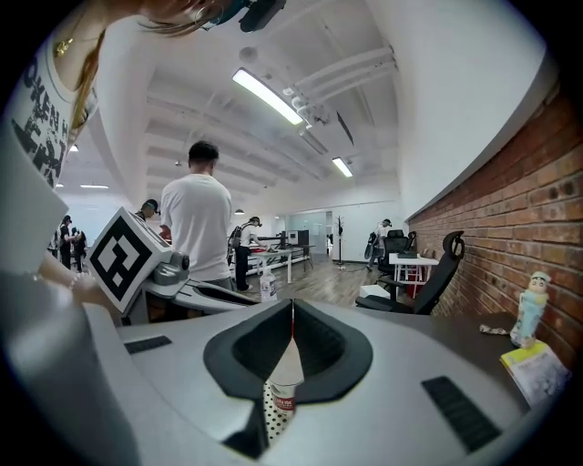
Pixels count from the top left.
Query: how far behind the point at (260, 112), depth-wise, is the point at (294, 161)? Reply in plain English.
Result: Approximately 1.84 metres.
Query: Please tell me the depth of the point at (344, 136) as seen from the camera. Reply in plain English.
Result: Around 2.06 metres.
Query: distance camera the point at (340, 189)
Reply in plain English.
Result: That's 4.92 metres.
Query: Tell me how far it is between the point at (340, 189) and the point at (260, 112). Reply in plain English.
Result: About 3.75 metres.
Query: Give me the range from the camera to the point at (374, 165). Reply in plain English.
Result: 3.71 metres from the camera.
Query: Does the point at (382, 273) lie beyond 1 metre of the camera? Write 1 for yes and 0 for no.
Result: 1
Query: Q: distance between the point at (352, 222) and the point at (344, 136)? Reply in plain English.
Result: My estimate is 3.16 metres.
